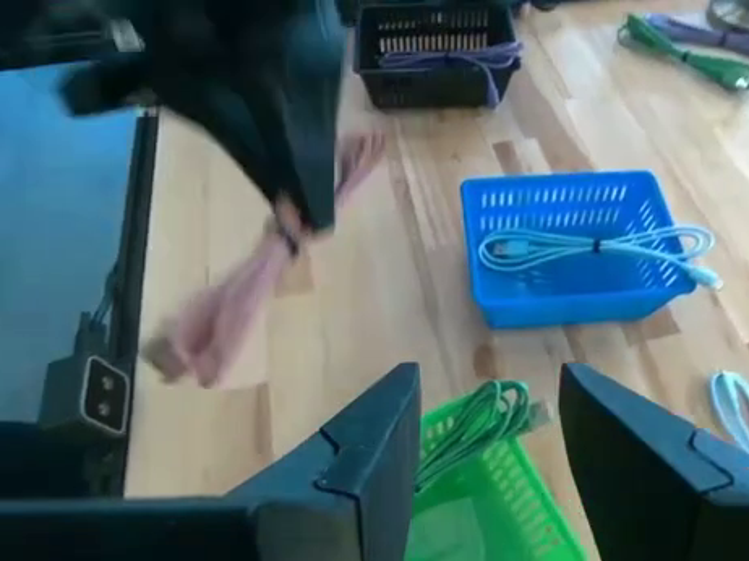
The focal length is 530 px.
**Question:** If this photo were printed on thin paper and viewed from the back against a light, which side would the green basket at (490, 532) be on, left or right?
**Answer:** Left.

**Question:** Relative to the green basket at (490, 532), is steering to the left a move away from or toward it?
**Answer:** Away from.

